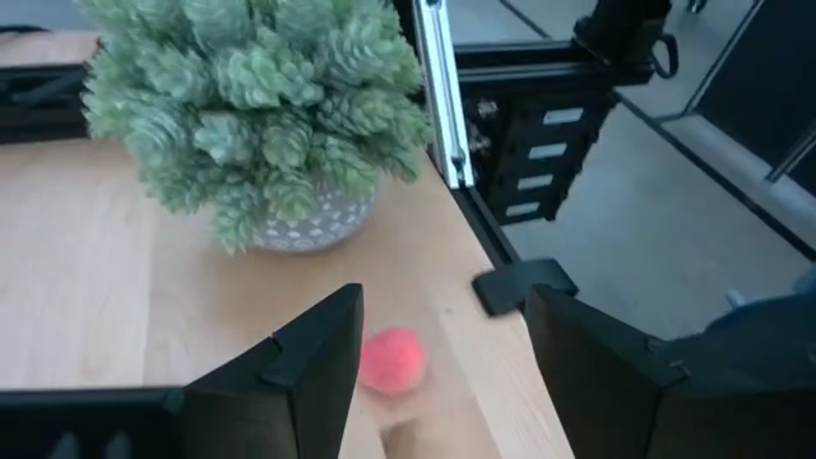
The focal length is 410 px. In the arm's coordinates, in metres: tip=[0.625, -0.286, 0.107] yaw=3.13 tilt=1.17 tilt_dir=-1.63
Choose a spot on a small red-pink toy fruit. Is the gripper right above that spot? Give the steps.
Small red-pink toy fruit: at (392, 360)
Going straight down, the gripper lands at: (414, 440)
Offset right in the picture ≈ -0.012 m
Offset up in the picture ≈ 0.025 m
Picture right, in the arm's axes = (cos(yaw), sin(yaw)) = (cos(3.13), sin(3.13)) = (-1.000, 0.012)
Picture up, in the arm's axes = (-sin(yaw), cos(yaw)) = (-0.012, -1.000)
Move = offset right * picture right + offset up * picture up = -0.012 * (-1.000, 0.012) + 0.025 * (-0.012, -1.000) = (0.012, -0.025) m
Goal = tip + move = (0.625, -0.286) + (0.012, -0.025) = (0.637, -0.311) m
Distance to move = sqrt(0.012^2 + (-0.025)^2) = 0.028 m
Lined up (within 0.02 m)? 0.028 >= 0.02, so no
